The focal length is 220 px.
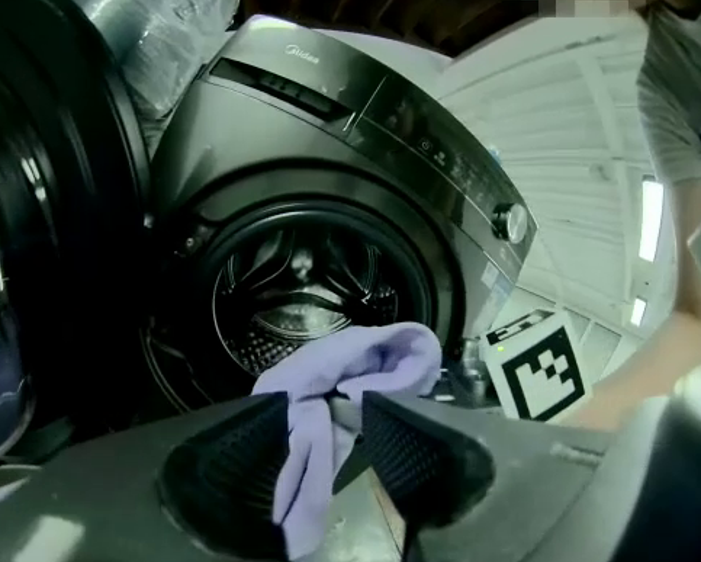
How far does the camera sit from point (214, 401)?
29.3cm

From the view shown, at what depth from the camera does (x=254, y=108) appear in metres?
0.195

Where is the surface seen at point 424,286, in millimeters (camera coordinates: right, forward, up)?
(110, 320, -8)

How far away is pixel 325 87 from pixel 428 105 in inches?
5.32

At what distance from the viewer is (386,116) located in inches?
9.03

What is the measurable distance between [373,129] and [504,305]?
0.367 m

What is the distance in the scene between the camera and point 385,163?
243 millimetres

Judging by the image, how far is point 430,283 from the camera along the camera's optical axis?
12.57 inches

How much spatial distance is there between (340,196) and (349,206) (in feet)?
0.054

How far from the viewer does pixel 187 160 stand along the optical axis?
0.624 ft

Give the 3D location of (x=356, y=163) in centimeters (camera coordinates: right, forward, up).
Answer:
(0.9, 23.5, 13.5)

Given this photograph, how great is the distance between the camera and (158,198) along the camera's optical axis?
19.1 cm

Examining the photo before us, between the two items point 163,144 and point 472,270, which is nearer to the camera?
point 163,144

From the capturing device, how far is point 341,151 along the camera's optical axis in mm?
227

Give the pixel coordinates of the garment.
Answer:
[322, 418]

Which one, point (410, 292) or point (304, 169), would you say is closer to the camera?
point (304, 169)

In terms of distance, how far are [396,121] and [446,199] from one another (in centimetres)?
11.7

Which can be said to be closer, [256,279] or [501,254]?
[501,254]
